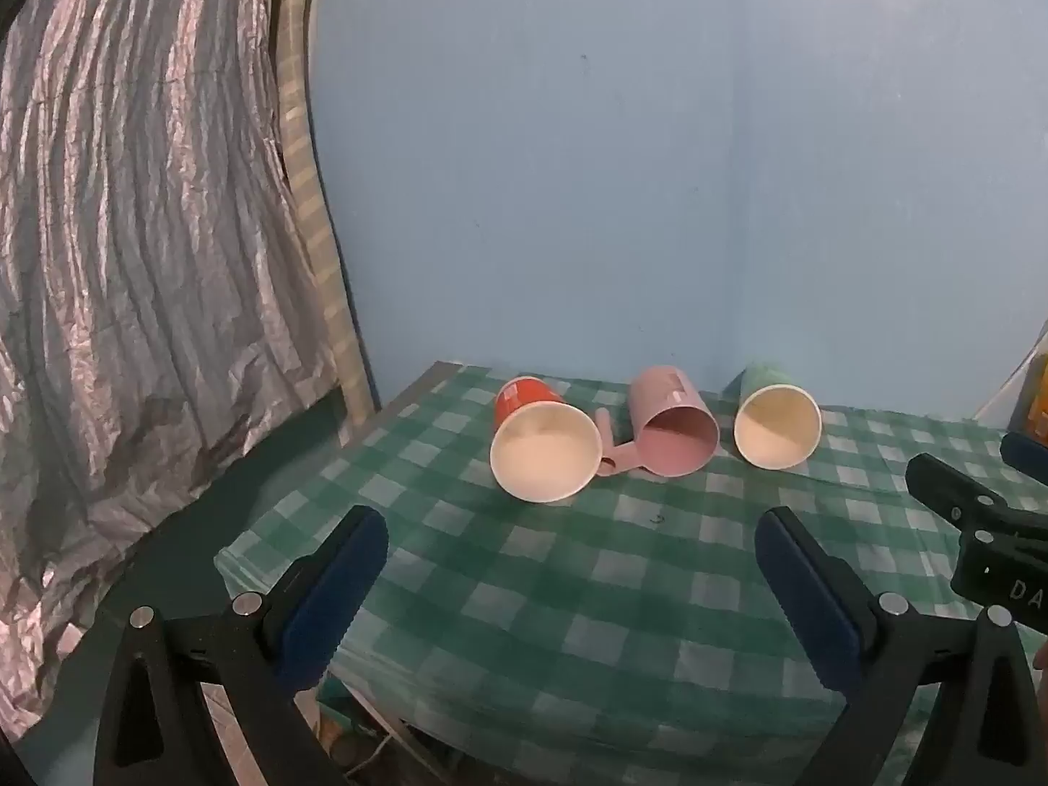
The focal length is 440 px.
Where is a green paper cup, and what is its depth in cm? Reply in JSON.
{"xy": [778, 418], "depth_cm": 42.9}
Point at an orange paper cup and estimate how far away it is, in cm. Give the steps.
Pixel: (545, 444)
Edge pixels: (504, 490), (568, 404)
Size in pixels = sqrt((568 - 504)**2 + (490 - 404)**2) = 107 px
True size ~ 8.7 cm
Distance from the camera = focal length * true size / size in pixels = 440 * 8.7 / 107 = 35.8 cm
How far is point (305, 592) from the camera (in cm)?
6.6
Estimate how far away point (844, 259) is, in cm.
43.0
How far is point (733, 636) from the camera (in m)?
0.238
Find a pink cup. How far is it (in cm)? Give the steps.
Pixel: (673, 425)
Edge pixels: (653, 367), (660, 475)
Size in pixels = sqrt((660 - 653)**2 + (475 - 367)**2) = 108 px
True size ~ 10.6 cm
Distance from the camera = focal length * true size / size in pixels = 440 * 10.6 / 108 = 43.2 cm
